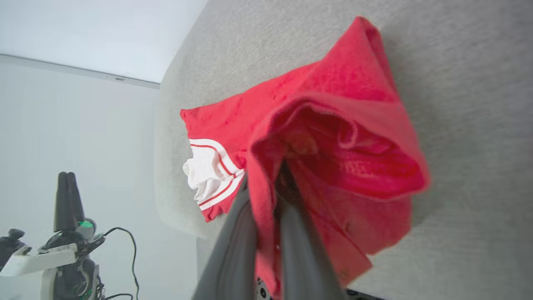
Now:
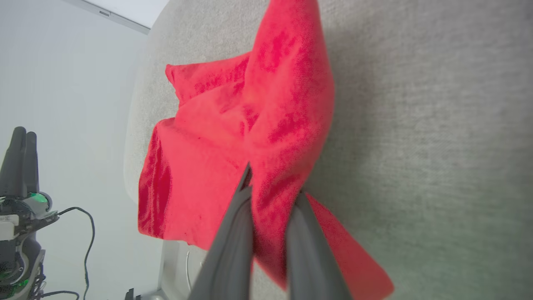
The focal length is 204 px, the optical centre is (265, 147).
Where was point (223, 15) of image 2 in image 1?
[215, 70]
